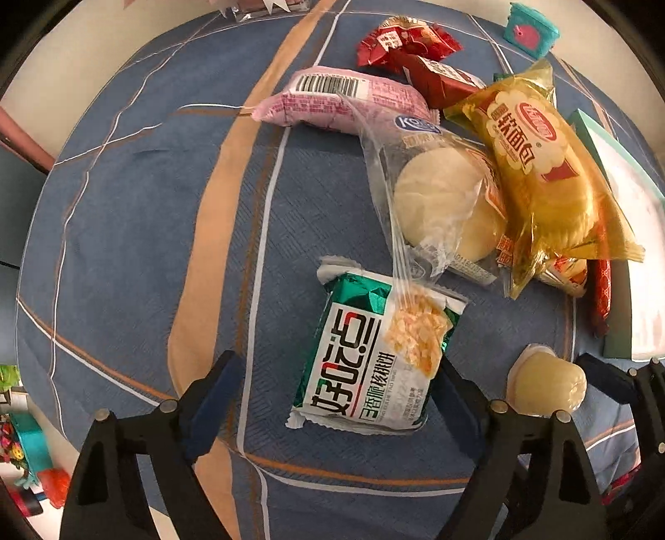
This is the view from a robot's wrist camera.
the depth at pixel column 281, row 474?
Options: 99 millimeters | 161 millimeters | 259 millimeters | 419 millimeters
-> 99 millimeters
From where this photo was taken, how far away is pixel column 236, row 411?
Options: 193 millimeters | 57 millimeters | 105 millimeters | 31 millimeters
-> 105 millimeters
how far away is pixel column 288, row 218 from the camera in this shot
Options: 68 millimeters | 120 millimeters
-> 120 millimeters
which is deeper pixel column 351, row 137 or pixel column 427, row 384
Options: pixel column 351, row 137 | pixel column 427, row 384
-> pixel column 351, row 137
